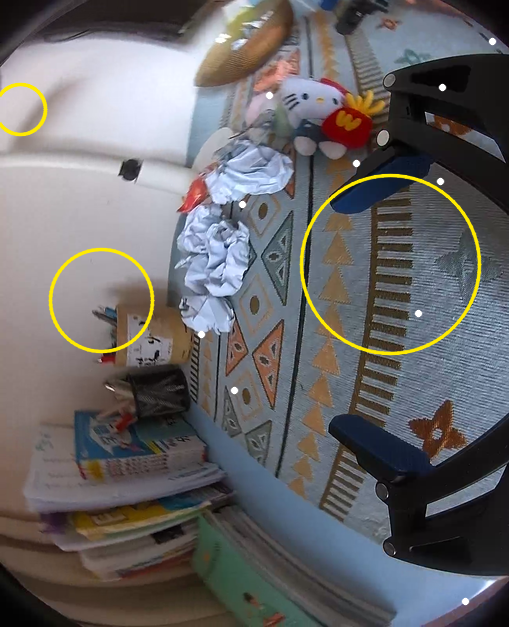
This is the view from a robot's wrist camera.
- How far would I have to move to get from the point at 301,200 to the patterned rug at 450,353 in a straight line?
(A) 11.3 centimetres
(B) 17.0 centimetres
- (B)
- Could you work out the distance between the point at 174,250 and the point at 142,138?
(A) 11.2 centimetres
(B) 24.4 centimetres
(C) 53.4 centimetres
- (B)
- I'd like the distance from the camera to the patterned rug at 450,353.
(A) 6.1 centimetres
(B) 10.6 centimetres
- (B)
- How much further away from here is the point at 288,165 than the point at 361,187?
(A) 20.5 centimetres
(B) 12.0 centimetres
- (B)
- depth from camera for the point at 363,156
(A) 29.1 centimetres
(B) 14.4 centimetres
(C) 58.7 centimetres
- (B)
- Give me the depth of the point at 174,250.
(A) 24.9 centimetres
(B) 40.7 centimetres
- (B)
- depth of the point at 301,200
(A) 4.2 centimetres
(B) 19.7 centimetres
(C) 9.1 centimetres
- (B)
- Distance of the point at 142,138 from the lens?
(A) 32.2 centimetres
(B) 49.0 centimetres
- (A)
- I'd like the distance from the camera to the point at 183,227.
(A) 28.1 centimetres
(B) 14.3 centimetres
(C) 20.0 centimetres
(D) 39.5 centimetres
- (D)
